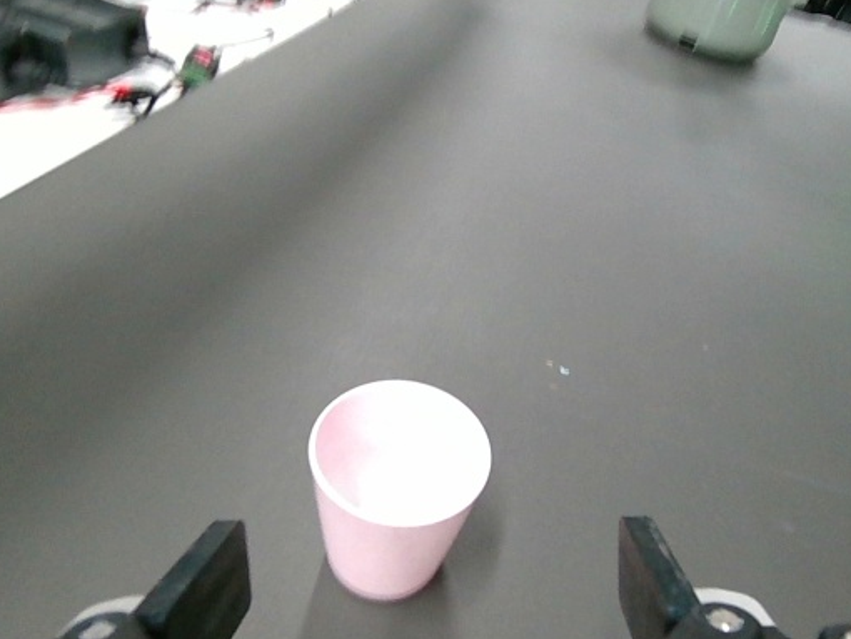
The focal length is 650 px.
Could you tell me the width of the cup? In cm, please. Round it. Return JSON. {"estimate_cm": 7}
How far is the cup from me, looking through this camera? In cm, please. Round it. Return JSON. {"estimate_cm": 31}
